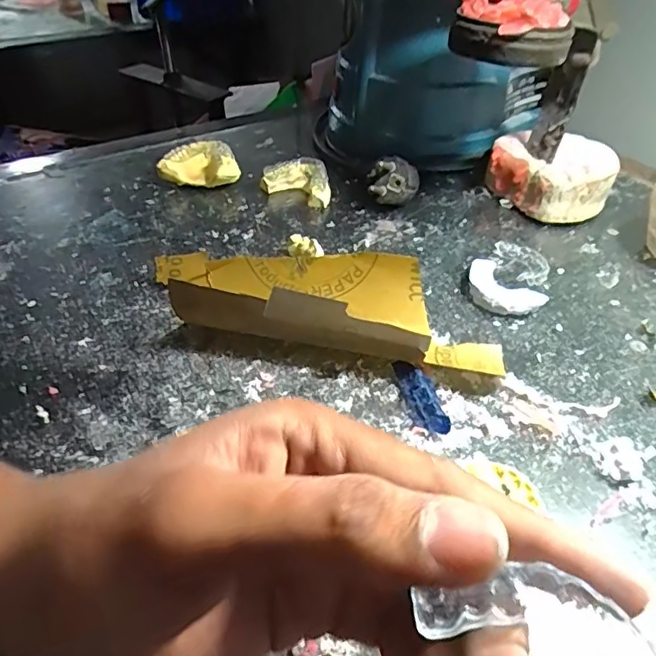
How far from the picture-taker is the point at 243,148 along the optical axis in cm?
51.5

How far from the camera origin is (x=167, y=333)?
323 millimetres

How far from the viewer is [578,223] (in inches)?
16.53

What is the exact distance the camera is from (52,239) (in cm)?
39.8

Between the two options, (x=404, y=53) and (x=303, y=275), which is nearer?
(x=303, y=275)

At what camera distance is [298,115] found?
580 mm

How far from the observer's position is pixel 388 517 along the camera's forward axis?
111mm

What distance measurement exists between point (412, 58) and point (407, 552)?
1.354ft

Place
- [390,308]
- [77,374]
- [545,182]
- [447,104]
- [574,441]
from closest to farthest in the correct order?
[574,441] → [77,374] → [390,308] → [545,182] → [447,104]

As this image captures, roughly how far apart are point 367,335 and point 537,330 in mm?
117

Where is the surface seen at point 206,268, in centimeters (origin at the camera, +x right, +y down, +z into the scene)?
(-7.6, -3.7, 34.2)

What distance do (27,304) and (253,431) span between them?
0.854ft

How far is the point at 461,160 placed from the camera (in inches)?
18.44

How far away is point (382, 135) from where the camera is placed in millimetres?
481

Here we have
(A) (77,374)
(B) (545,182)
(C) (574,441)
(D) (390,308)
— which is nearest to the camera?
(C) (574,441)

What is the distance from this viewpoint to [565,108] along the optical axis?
39.9cm

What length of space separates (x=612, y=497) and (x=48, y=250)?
38.1cm

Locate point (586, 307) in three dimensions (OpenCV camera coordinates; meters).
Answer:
(0.165, -0.013, 0.349)

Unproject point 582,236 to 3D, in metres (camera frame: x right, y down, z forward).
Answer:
(0.193, -0.069, 0.413)

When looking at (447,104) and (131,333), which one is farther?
(447,104)

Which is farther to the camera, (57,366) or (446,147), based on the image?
(446,147)

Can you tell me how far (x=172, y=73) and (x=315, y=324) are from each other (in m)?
0.49

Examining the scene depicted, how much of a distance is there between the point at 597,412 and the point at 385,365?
112 mm
